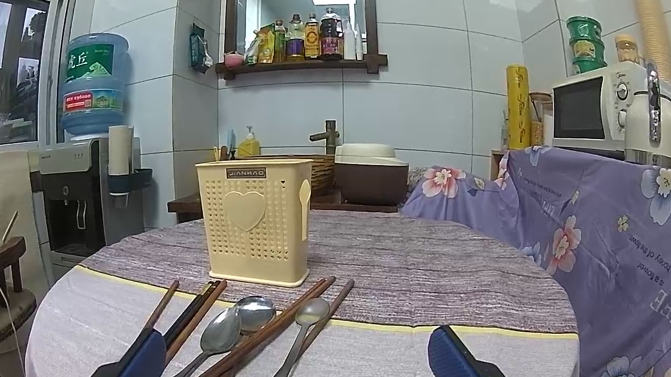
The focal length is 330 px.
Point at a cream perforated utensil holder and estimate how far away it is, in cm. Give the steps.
Position in the image: (255, 203)
Edge pixels: (250, 281), (254, 158)
Size in pixels = sqrt((254 - 250)**2 + (281 - 158)**2) = 123 px
Real size ~ 15.8 cm
Depth = focal length * real size / size in pixels = 330 * 15.8 / 123 = 42.4 cm
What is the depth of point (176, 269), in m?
0.465
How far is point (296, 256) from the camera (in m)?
0.403
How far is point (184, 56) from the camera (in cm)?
111.1
